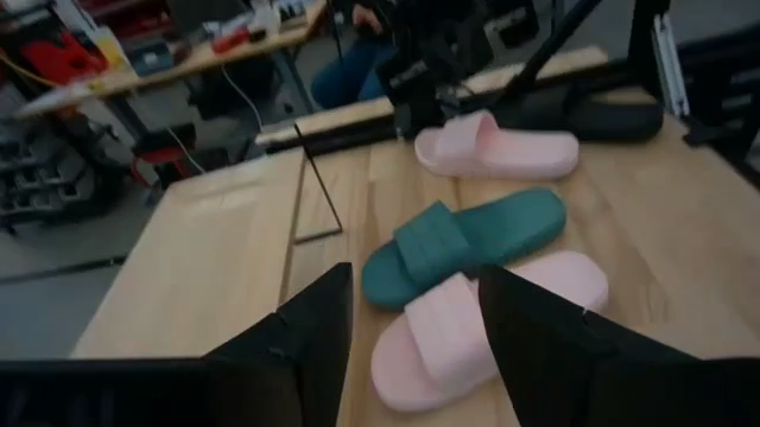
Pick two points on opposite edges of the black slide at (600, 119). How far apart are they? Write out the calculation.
Actual size ≈ 23.5 cm
Edges: (503, 103), (659, 129)
Apparent size = √((659 - 503)² + (129 - 103)²) = 158 px
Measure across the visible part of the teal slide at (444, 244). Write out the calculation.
Actual size ≈ 26.0 cm
Edges: (361, 281), (556, 196)
Apparent size = √((556 - 361)² + (281 - 196)²) = 213 px
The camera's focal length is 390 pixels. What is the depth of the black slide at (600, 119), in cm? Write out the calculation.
Distance from the camera = focal length · actual size / apparent size = 390 · 23.5 / 158 = 58.0 cm
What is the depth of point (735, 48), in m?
0.606
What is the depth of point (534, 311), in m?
0.076
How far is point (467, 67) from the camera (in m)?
0.406
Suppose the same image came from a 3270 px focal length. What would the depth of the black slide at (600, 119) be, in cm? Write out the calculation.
Distance from the camera = focal length · actual size / apparent size = 3270 · 23.5 / 158 = 486.4 cm
